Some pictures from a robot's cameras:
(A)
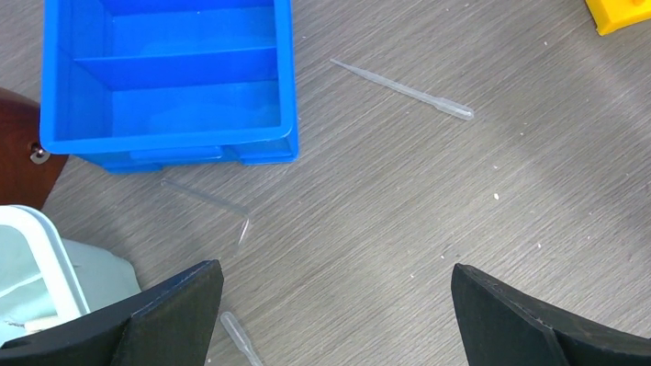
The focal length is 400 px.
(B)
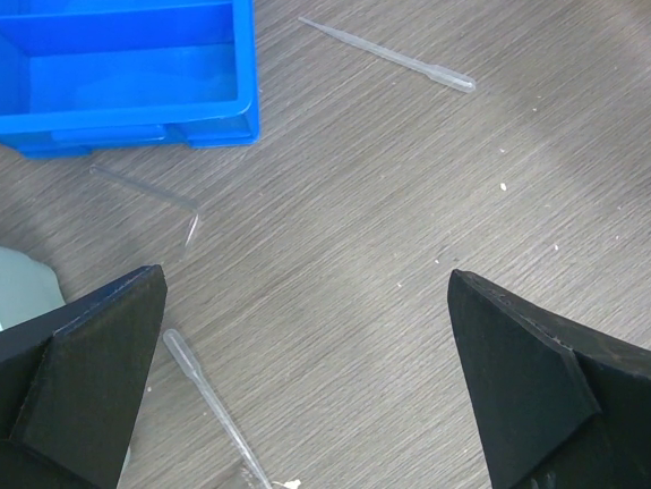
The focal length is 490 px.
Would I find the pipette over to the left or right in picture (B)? right
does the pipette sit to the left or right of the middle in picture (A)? right
